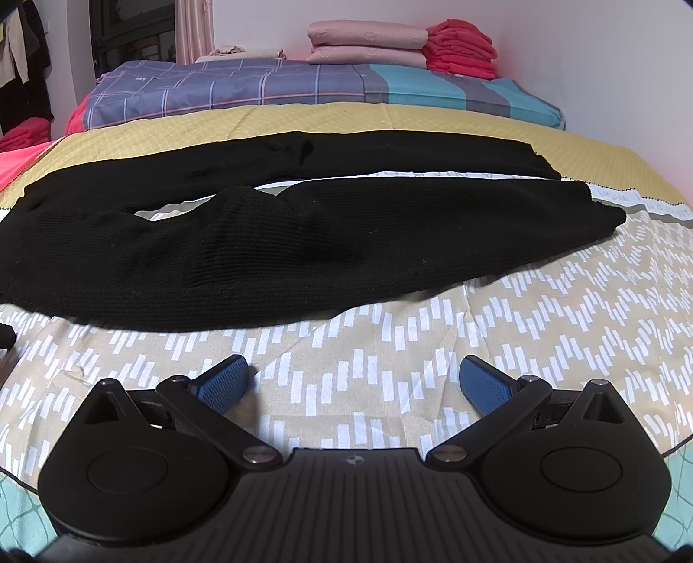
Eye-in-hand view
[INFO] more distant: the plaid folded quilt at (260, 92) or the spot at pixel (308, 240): plaid folded quilt at (260, 92)
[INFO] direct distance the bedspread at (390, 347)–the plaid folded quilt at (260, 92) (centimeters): 92.9
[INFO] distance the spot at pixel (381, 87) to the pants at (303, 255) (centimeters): 86.6
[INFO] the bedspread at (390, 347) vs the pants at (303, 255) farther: pants
